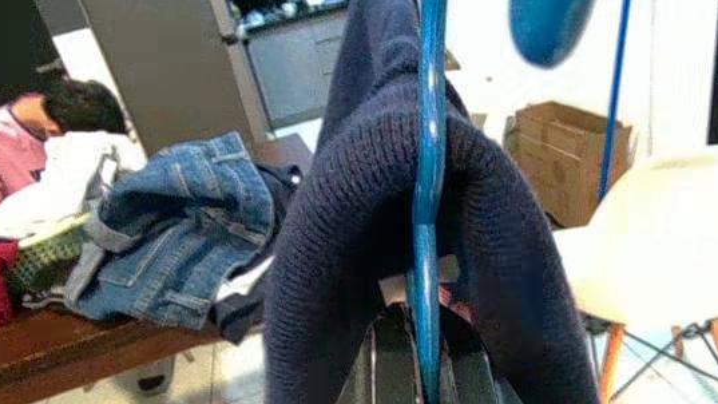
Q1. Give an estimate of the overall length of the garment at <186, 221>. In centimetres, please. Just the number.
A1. 29.3

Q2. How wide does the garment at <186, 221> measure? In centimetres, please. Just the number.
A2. 18.5

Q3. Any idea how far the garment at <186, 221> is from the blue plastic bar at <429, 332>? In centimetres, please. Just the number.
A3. 69.0

